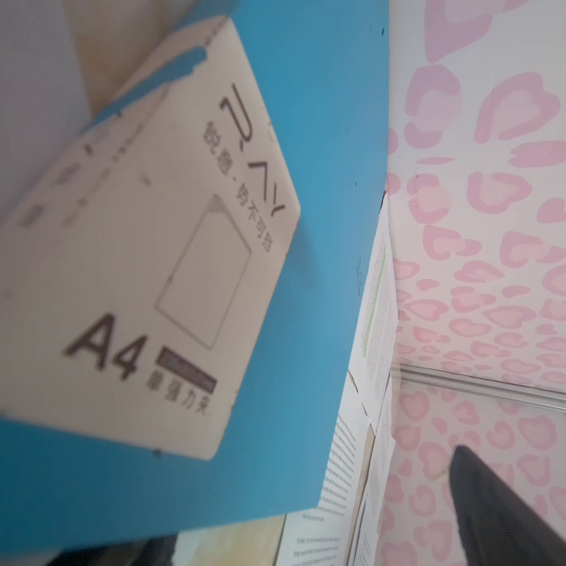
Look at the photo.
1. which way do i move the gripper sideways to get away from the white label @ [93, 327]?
right
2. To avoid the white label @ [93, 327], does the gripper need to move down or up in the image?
down
